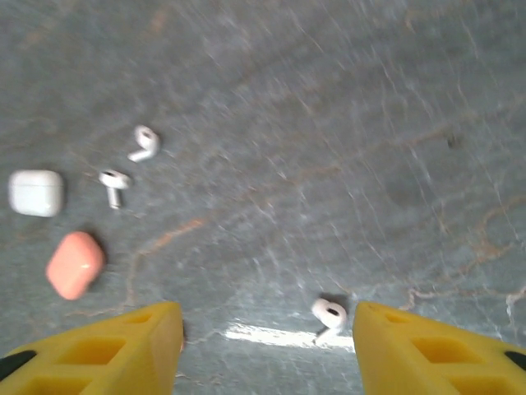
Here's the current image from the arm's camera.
A card covers exactly one half of the image, left or right. Which half must it be if the pink case at column 76, row 265 is hidden? Answer: left
With pixel x increasing to the right, is the white earbud at column 149, row 140's x-coordinate minus the image centre's x negative or positive? Answer: negative
